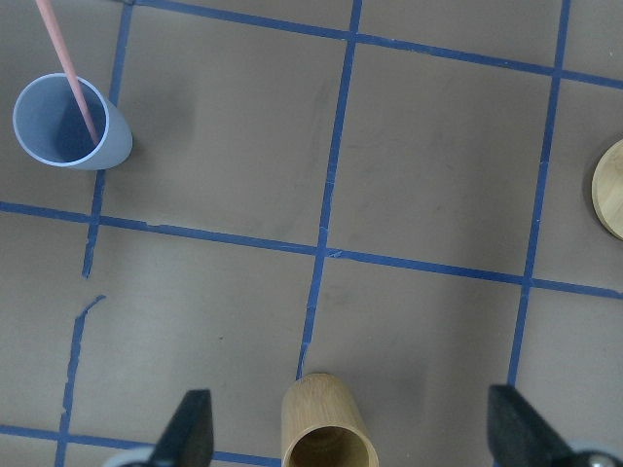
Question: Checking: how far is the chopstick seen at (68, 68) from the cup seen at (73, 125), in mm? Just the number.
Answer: 108

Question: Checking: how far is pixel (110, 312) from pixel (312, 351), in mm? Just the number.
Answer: 223

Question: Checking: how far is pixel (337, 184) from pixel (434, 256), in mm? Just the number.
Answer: 135

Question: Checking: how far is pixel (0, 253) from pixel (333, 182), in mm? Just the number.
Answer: 365

